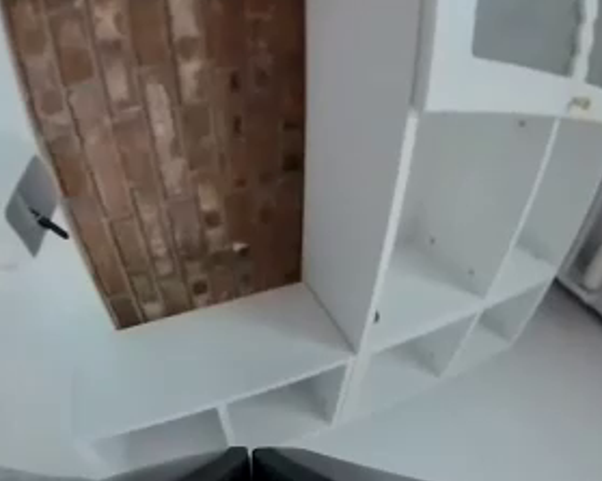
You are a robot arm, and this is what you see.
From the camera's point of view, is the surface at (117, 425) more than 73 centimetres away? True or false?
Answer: False.
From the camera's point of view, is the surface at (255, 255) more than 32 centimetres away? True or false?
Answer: True.
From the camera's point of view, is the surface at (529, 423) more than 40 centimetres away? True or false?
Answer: True.
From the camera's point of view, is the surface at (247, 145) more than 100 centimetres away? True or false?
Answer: False.
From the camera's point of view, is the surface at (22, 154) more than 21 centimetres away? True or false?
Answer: True.
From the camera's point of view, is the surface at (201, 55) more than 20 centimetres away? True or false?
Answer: True.
